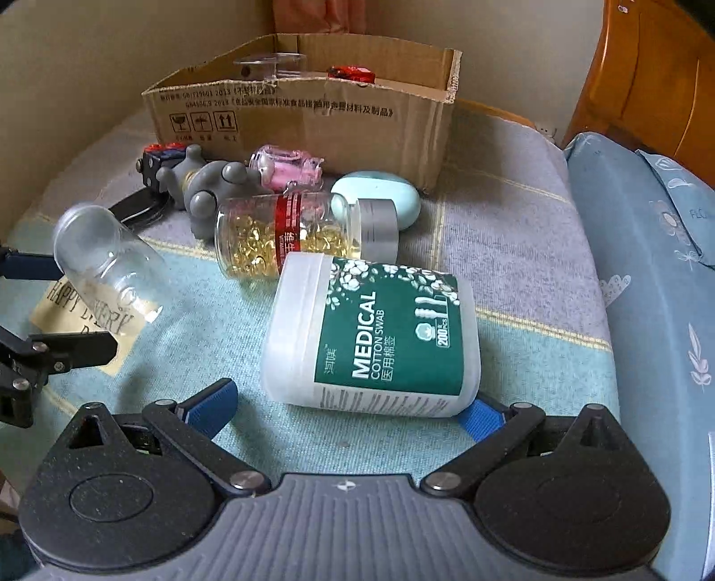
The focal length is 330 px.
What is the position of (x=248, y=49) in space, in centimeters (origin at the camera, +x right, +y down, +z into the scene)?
(-11.7, -30.9, 29.8)

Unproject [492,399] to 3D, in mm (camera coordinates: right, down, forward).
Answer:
(56, 35, 114)

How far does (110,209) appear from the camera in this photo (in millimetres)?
208

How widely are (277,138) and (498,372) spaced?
0.212 m

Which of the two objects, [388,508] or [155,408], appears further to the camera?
[155,408]

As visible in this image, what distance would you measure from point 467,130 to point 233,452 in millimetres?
357

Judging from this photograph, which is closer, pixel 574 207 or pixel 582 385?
pixel 582 385

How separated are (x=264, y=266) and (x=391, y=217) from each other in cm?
6.8

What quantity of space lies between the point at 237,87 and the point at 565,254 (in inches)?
10.50

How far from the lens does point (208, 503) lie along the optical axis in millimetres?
47

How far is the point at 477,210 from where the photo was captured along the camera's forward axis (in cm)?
22.7

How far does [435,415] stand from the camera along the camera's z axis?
12.4 centimetres

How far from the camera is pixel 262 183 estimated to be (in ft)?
0.699

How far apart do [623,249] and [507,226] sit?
18.20 inches

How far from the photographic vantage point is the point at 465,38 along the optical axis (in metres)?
0.729

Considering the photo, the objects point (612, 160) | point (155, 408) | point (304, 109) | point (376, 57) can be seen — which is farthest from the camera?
point (612, 160)

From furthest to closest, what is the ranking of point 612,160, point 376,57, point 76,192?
1. point 612,160
2. point 376,57
3. point 76,192

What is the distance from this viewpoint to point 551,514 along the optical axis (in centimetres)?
4.0

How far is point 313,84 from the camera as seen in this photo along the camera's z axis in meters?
0.176

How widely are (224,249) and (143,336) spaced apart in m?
0.070

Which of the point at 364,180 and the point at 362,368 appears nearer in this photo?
the point at 362,368

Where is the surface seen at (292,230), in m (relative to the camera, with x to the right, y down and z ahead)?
(-0.025, -0.036, 0.153)

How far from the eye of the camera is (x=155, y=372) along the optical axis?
15.2cm
